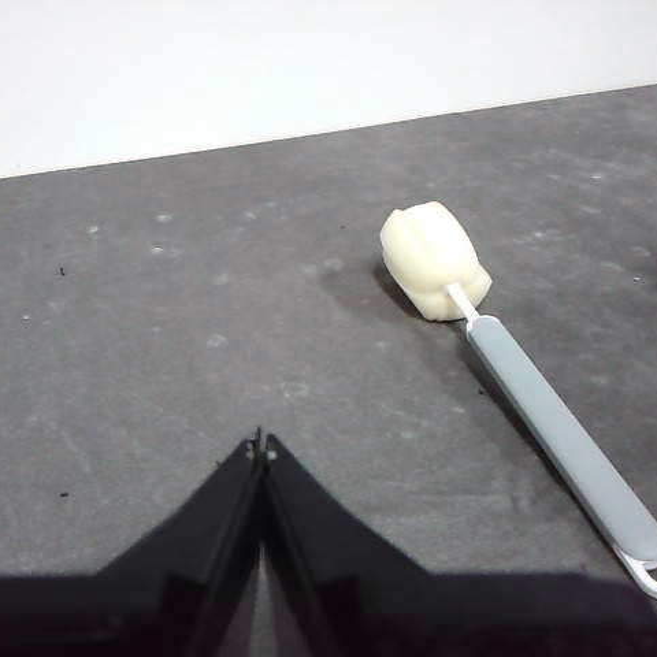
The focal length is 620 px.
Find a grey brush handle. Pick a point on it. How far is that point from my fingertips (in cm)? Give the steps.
Where the fingertips would meet: at (260, 454), depth ≈ 13.3 cm
Grey brush handle: at (608, 498), depth ≈ 25.0 cm
Forward = object depth - fingertip depth = 25.0 - 13.3 = 11.7 cm
Right of the fingertips ≈ 13.9 cm
Down from the fingertips ≈ 4.1 cm
Total distance = √(forward² + right² + down²) = √(11.7² + 13.9² + 4.1²) = 18.6 cm
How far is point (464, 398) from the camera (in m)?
0.33
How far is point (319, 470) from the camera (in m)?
0.29
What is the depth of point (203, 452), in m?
0.31
